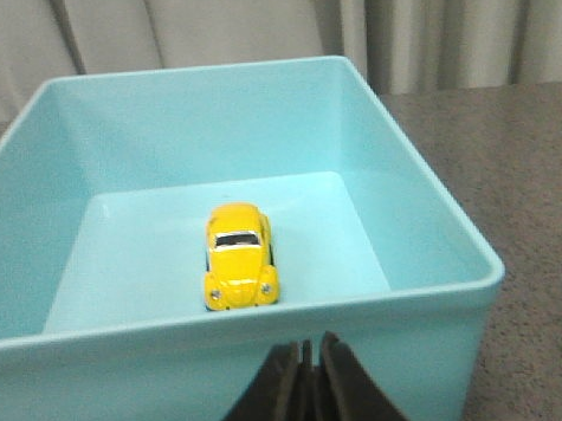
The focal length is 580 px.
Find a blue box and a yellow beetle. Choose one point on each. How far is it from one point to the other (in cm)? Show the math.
Blue box: pixel (82, 364), depth ≈ 20.9 cm
Yellow beetle: pixel (241, 273), depth ≈ 35.8 cm
Offset across the image ≈ 4.8 cm
Depth offset = 35.8 - 20.9 = 14.9 cm
Distance = sqrt(offset across the image^2 + depth offset^2) = sqrt(4.8^2 + 14.9^2) = 15.7 cm
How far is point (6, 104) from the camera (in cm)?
66.5
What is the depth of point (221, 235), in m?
0.374
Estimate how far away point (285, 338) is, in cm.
21.7
